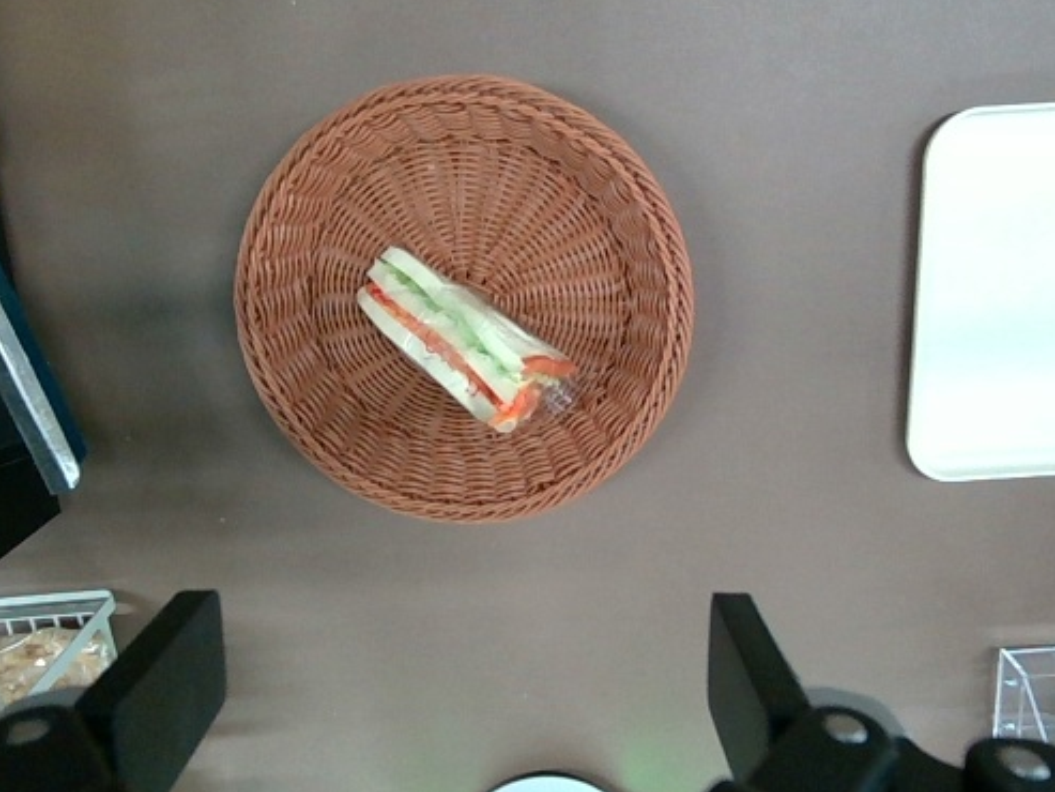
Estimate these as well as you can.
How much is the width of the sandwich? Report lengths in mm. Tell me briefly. About 57 mm, judging by the image.
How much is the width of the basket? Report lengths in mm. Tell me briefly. About 293 mm, judging by the image.
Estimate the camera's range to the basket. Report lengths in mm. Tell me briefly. About 546 mm from the camera.
